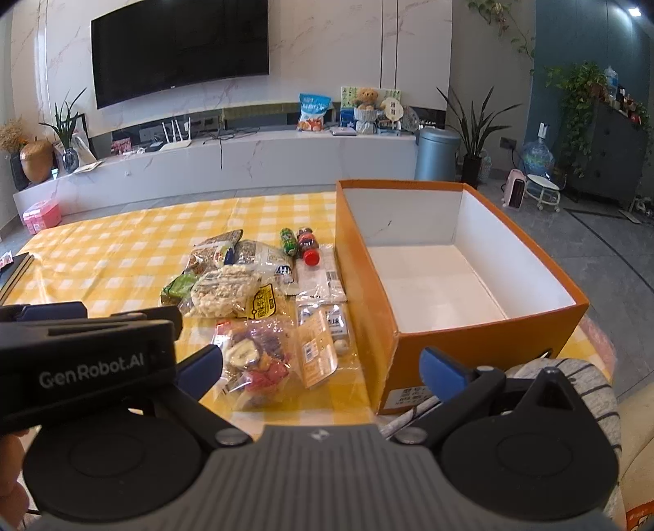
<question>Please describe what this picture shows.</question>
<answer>A gripper is positioned before a table on which an open, empty orange box stands beside a pile of packaged goods, with a living room in the background.</answer>
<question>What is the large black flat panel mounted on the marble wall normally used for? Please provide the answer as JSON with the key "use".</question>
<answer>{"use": "watching television programmes and videos"}</answer>
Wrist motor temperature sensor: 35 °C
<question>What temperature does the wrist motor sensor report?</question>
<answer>35 °C</answer>
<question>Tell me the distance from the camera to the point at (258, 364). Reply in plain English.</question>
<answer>Relative to the camera, the point at (258, 364) sits at a depth of 0.25 m.</answer>
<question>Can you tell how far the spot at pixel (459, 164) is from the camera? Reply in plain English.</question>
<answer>From where the picture was taken, the spot at pixel (459, 164) is about 1.79 m away.</answer>
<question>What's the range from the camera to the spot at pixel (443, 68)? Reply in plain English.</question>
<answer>In this image, the depth of the spot at pixel (443, 68) is roughly 1.52 m.</answer>
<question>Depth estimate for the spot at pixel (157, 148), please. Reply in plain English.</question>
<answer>The camera is separated from the spot at pixel (157, 148) by 1.56 m.</answer>
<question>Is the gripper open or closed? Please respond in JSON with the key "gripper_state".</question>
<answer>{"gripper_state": "open"}</answer>
